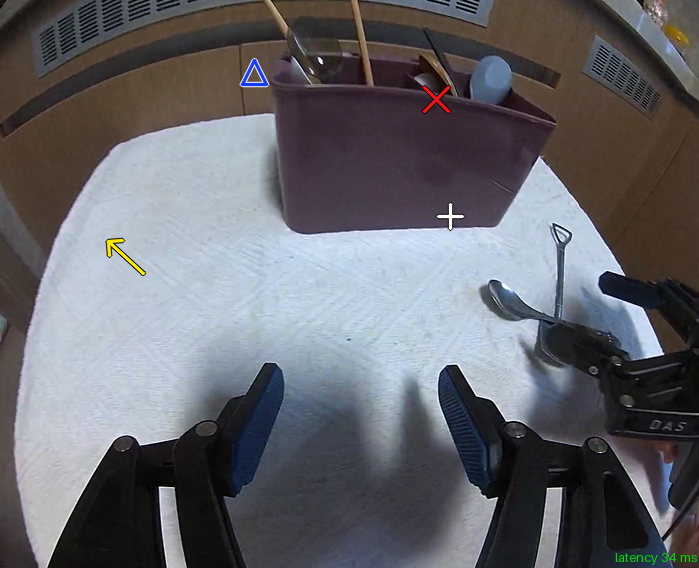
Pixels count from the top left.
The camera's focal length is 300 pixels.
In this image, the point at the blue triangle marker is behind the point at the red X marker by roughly one hundred forty-four millimetres.
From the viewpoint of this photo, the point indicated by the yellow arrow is one hundred eighty-three millimetres away.
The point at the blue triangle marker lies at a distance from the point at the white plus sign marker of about two hundred seventy-five millimetres.
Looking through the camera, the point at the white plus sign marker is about two hundred nine millimetres away.
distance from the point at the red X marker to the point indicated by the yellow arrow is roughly two hundred forty-eight millimetres
